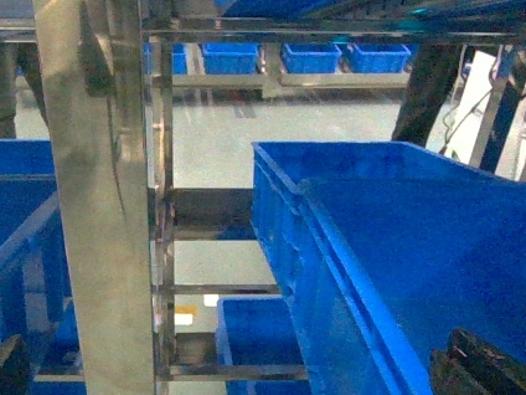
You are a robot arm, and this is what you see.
Relative to the gripper, the steel post at <88, 254> is on the left.
Counting only the direction the gripper points, the steel post at <88, 254> is ahead of the jaw tips by 112 millimetres.
